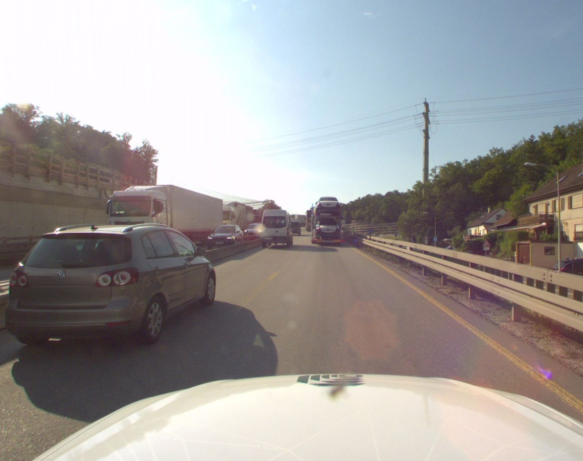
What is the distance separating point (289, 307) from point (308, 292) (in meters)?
1.70

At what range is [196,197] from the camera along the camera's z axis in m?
29.9

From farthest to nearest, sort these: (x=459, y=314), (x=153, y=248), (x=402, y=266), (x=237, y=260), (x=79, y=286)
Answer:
(x=237, y=260) > (x=402, y=266) > (x=459, y=314) > (x=153, y=248) > (x=79, y=286)

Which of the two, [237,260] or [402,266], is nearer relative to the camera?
[402,266]

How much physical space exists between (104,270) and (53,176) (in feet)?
77.6

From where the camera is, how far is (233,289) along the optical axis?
9883mm

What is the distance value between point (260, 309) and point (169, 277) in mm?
1903

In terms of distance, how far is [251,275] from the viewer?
12.7 meters

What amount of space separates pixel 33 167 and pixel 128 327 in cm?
2207

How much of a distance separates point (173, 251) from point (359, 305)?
3406 mm

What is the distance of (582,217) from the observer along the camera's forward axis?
34.3 metres

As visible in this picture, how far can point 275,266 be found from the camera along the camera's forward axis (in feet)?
49.8

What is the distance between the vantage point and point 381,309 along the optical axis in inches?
280

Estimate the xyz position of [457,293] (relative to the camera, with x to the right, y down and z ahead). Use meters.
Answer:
(3.72, 1.39, 8.67)

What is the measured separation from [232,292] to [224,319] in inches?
110

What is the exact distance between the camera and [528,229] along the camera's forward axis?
3856 centimetres

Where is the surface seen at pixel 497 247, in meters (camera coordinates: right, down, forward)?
(23.00, 1.92, 42.89)

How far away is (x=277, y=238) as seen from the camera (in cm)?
2705

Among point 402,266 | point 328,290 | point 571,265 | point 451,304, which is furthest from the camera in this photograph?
point 571,265

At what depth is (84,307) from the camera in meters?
4.36

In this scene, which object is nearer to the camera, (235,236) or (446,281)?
(446,281)

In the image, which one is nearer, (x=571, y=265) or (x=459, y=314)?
(x=459, y=314)

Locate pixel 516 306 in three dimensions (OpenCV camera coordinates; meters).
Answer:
(3.64, 1.20, 6.21)
